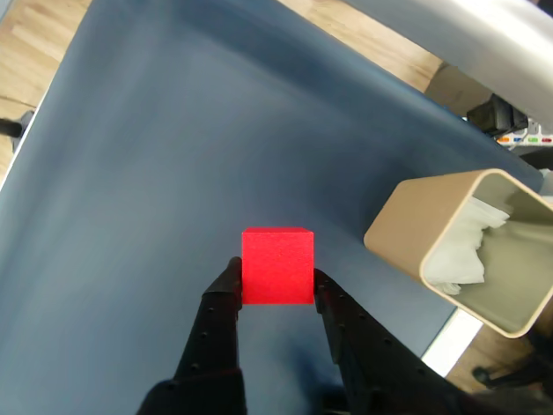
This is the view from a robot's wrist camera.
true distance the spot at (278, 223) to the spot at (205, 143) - 0.091 m.
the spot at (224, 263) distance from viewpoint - 0.188 m.
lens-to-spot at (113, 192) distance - 0.177 m.
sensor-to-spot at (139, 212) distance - 0.181 m.
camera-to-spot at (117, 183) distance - 0.177 m.
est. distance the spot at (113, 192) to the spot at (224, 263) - 0.111 m.
